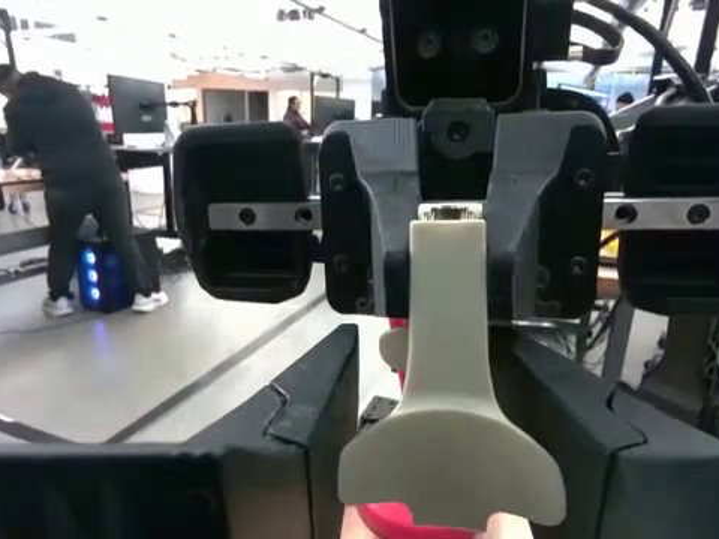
Which of the cream staple remover at 447,391 or pixel 460,23 is the shorter distance from the camera?
(1) pixel 460,23 (2) the cream staple remover at 447,391
(2)
Which of pixel 319,45 or pixel 484,433 is the shorter distance from the camera?
(1) pixel 484,433 (2) pixel 319,45
(1)
Which of pixel 339,340 or pixel 424,81 is the shorter distance from the camera?
(1) pixel 424,81 (2) pixel 339,340
(2)
Which of pixel 56,162 or pixel 439,244 is the shorter distance from the camera?
(1) pixel 56,162 (2) pixel 439,244
(2)
Measure the straight-line distance from pixel 339,340 to the cream staple remover at 447,391.
3 centimeters
How far are pixel 439,244 and pixel 424,81 from each other?
(1) 15 centimeters (2) 11 centimeters
(2)
Roughly how far is pixel 56,162 from pixel 319,45 in the actual scene?
(1) 183 centimeters (2) 286 centimeters
(2)
